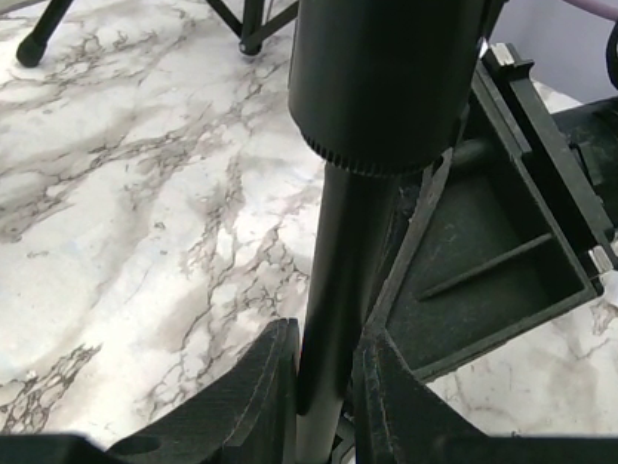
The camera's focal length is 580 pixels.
camera range to the point at x=91, y=292 (meters) = 0.369
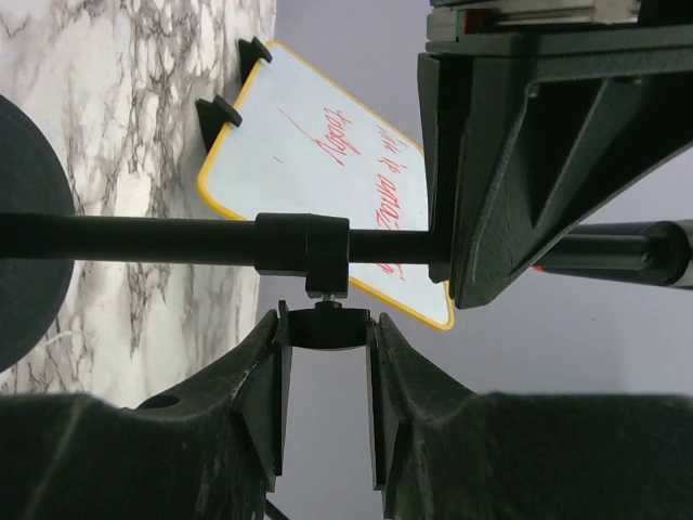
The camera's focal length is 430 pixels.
camera range to the point at x=25, y=66 (meters) = 0.187
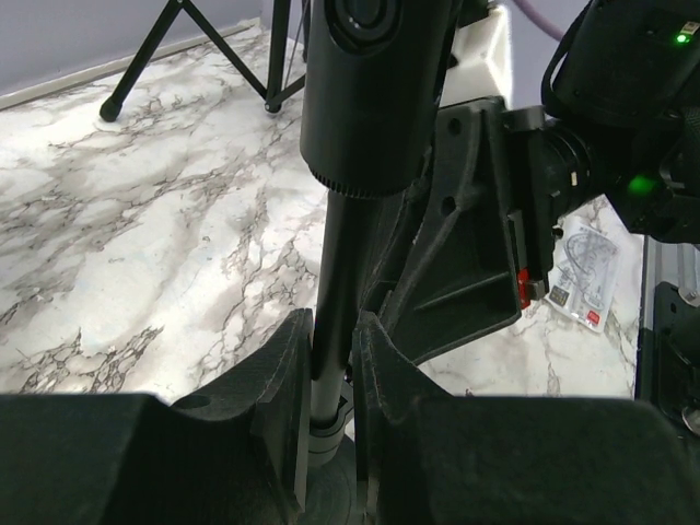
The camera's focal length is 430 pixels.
camera range to the point at x=72, y=57 (meters) = 0.540
